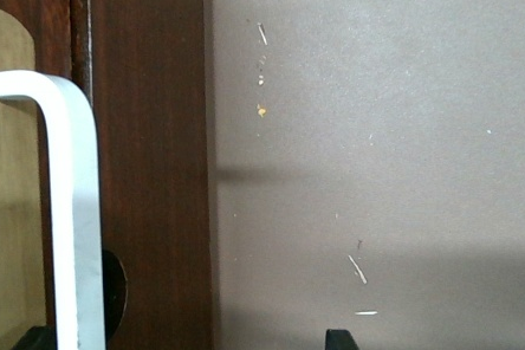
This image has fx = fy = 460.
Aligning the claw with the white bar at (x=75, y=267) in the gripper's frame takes 0.03m to the left and 0.04m up.
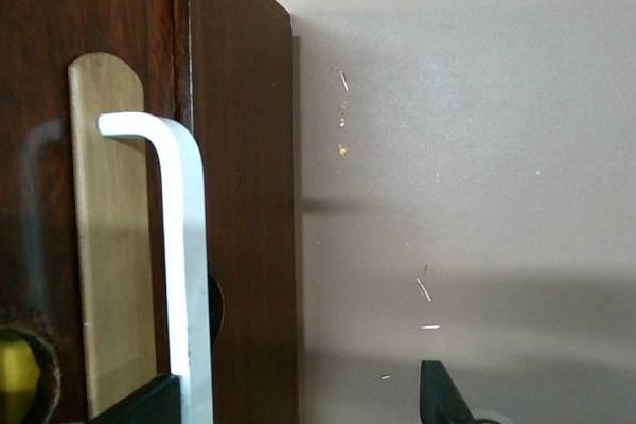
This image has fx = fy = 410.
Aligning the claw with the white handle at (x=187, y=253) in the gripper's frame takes 0.03m to the left and 0.05m up.
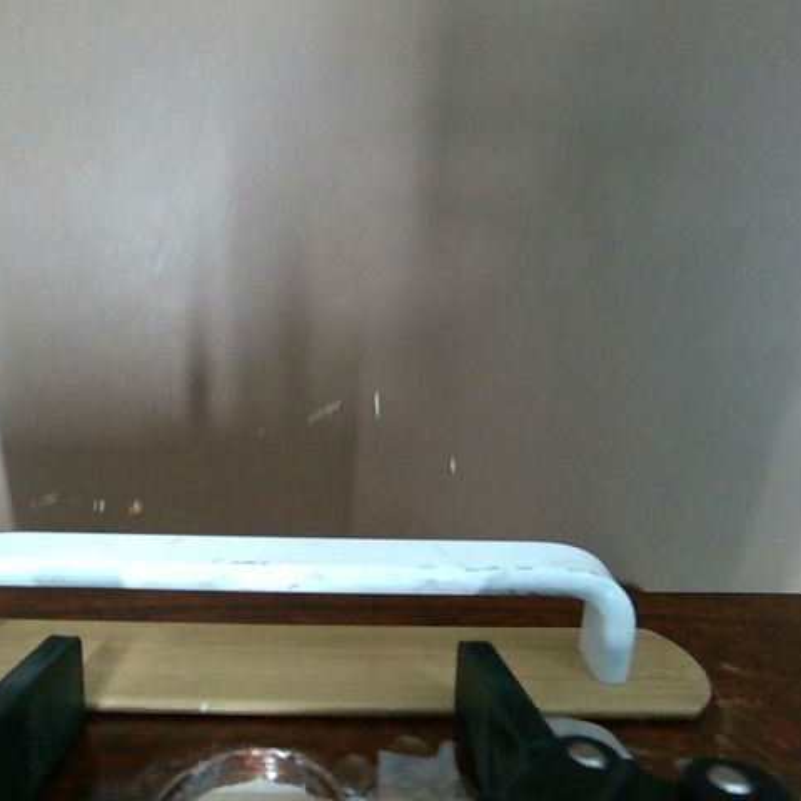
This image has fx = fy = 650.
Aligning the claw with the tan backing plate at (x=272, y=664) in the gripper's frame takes 0.00m to the right and 0.01m down.
